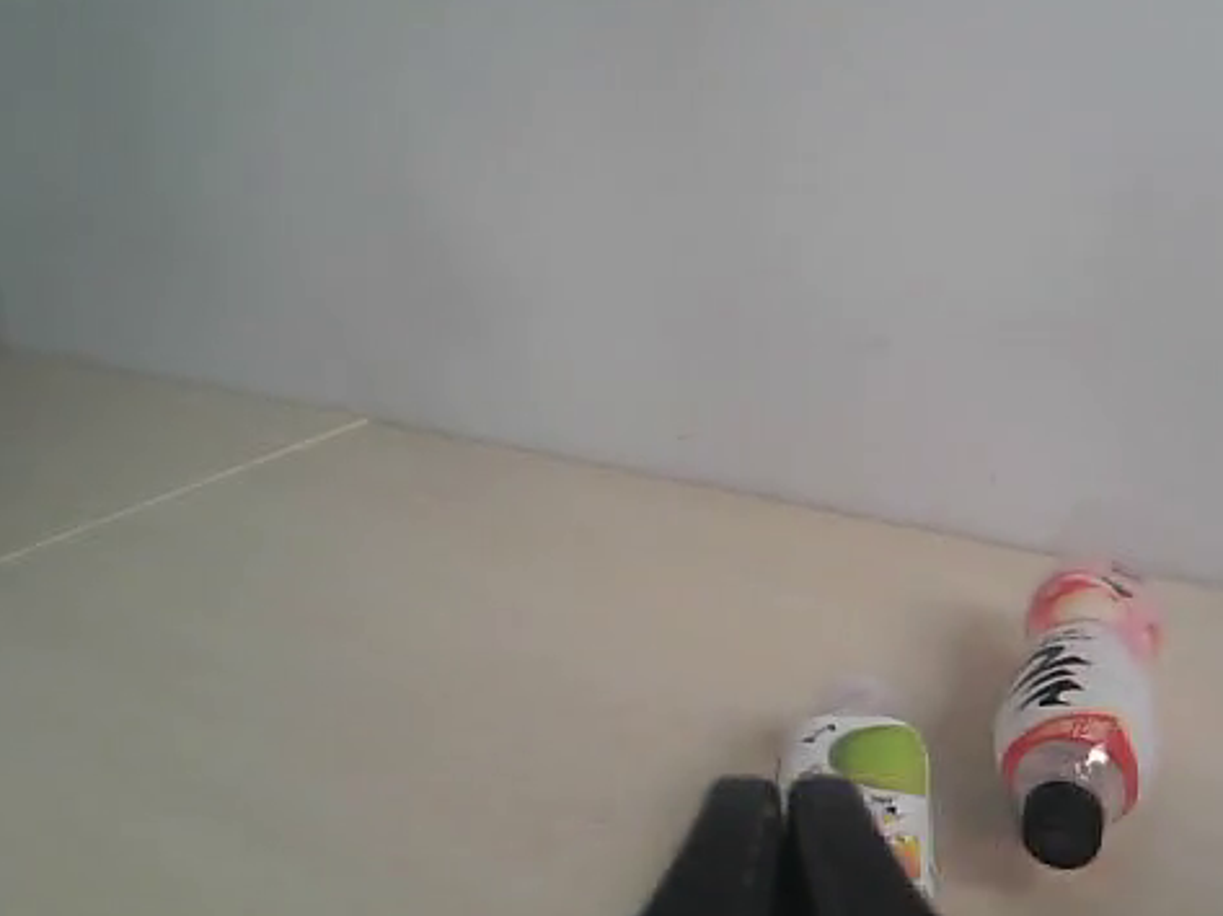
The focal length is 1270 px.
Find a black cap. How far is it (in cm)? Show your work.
Location: (1058, 811)
Edge pixels: (1062, 782), (1062, 868)
Span in the image = 868 − 782 = 86 px
Real span ≈ 3.2 cm
Distance = focal length × real span ÷ span in the image = 1270 × 3.2 ÷ 86 = 47.3 cm
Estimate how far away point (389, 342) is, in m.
1.057
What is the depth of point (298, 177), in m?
1.030
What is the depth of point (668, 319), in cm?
88.5
